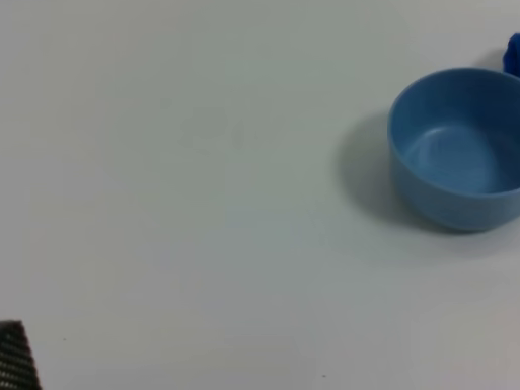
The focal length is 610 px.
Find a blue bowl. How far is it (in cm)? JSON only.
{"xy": [477, 137], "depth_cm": 46.5}
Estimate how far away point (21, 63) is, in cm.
57.9
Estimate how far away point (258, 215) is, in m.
0.447
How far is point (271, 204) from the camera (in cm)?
45.3
